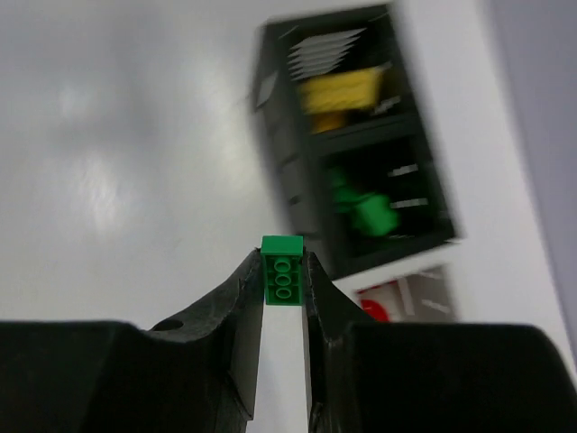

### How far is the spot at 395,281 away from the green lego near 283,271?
26.4 centimetres

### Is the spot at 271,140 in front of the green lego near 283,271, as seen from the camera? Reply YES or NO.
NO

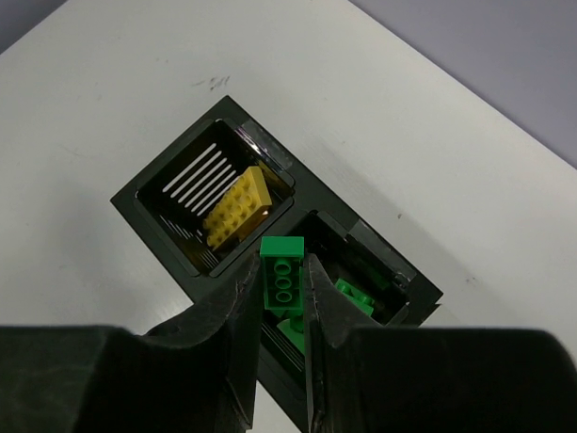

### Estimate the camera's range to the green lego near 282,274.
13.7 centimetres

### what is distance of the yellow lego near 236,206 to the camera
28.3 centimetres

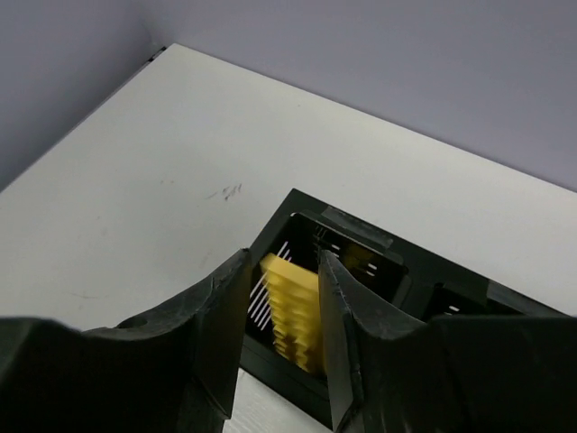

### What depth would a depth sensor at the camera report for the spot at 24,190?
42.1 centimetres

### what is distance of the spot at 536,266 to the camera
32.1 centimetres

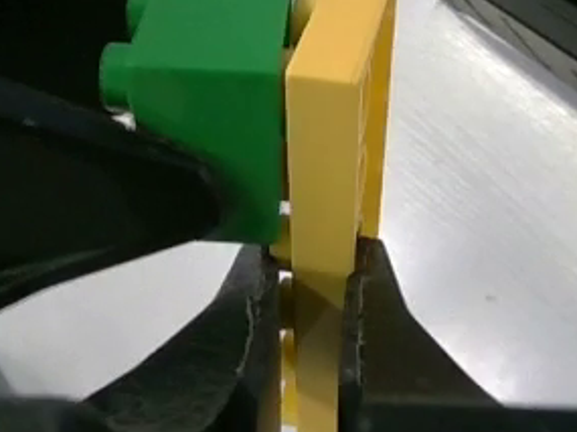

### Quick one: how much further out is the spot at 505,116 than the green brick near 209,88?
31.1 centimetres

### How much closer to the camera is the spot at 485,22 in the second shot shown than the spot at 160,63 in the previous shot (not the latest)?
21.8 centimetres

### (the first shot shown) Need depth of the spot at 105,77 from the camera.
34.9 centimetres

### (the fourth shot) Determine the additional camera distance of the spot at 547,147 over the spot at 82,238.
28.9 centimetres

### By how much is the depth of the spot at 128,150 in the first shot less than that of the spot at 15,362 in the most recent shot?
23.8 centimetres

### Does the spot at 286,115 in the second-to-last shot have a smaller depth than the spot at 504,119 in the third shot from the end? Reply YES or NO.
NO

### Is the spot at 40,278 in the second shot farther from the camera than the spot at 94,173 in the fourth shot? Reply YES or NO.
YES

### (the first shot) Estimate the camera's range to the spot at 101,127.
34.6 centimetres

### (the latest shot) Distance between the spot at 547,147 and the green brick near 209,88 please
33.1 centimetres

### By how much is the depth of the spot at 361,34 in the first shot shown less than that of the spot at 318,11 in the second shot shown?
13.7 centimetres

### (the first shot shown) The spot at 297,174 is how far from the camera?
25.5 centimetres

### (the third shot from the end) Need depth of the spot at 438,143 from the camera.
35.8 centimetres

